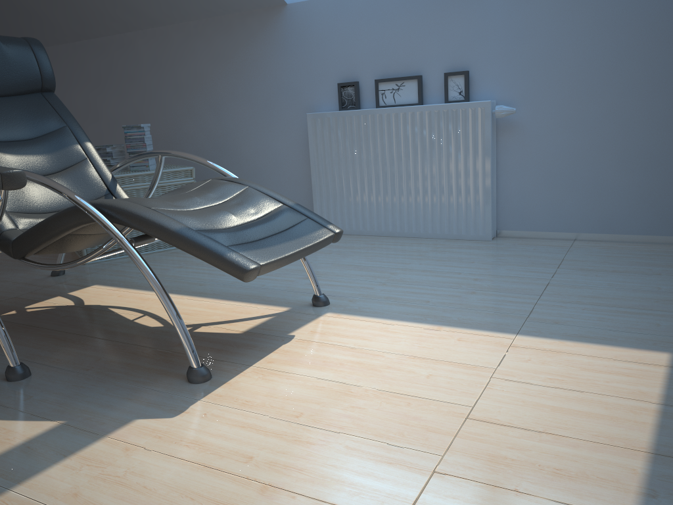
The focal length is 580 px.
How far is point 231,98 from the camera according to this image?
4205 mm

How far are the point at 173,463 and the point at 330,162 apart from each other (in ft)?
8.78

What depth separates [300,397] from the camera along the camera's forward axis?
65.4 inches

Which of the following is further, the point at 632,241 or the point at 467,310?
the point at 632,241

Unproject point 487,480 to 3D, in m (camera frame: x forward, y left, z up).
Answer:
(1.24, -0.32, -0.48)

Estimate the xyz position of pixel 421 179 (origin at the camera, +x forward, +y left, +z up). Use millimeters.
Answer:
(3527, -515, 443)

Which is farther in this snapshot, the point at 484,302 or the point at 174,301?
the point at 174,301

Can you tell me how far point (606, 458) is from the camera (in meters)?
1.29

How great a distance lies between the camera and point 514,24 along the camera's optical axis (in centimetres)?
319

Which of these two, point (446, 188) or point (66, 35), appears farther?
point (66, 35)

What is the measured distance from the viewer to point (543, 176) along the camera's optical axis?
10.8 ft

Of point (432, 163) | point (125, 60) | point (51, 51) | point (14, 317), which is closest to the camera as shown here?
point (14, 317)

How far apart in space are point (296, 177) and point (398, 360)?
8.03ft

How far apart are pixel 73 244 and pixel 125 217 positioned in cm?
58

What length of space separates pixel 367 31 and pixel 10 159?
7.09ft

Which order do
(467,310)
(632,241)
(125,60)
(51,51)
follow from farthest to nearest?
(51,51) > (125,60) > (632,241) > (467,310)

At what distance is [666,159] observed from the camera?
300 centimetres

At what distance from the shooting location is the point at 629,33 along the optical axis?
2947 mm

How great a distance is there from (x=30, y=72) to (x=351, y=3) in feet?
6.19

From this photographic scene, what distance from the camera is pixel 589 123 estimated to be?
3129 mm

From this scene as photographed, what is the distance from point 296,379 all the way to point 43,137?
5.91ft

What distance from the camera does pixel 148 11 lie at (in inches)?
165

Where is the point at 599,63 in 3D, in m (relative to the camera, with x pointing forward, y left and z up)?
(3.04, -1.37, 0.99)
